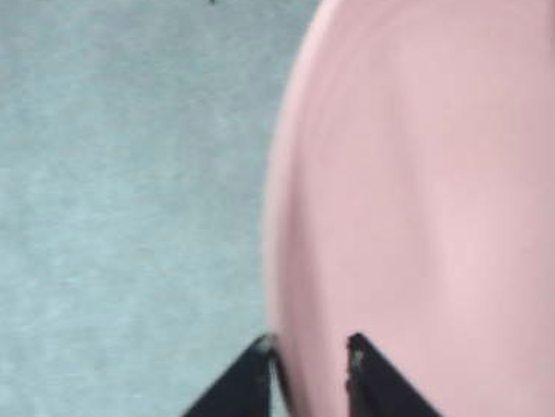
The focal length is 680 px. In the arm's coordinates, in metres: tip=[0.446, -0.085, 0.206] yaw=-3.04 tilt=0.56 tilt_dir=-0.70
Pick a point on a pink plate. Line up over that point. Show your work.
Pink plate: pixel (503, 201)
Where the gripper would land: (315, 358)
Offset right in the image: about 0.023 m
Offset up in the image: about 0.030 m
Image right, in the arm's axes = (cos(yaw), sin(yaw)) = (cos(-3.04), sin(-3.04)) = (-0.995, -0.101)
Image up, in the arm's axes = (-sin(yaw), cos(yaw)) = (0.101, -0.995)
Move = offset right * image right + offset up * image up = 0.023 * (-0.995, -0.101) + 0.030 * (0.101, -0.995) = (-0.020, -0.032) m
Goal = tip + move = (0.446, -0.085) + (-0.020, -0.032) = (0.426, -0.117) m
Distance to move = sqrt((-0.020)^2 + (-0.032)^2) = 0.038 m
Lined up already (within 0.02 m)? 0.038 >= 0.02, so no
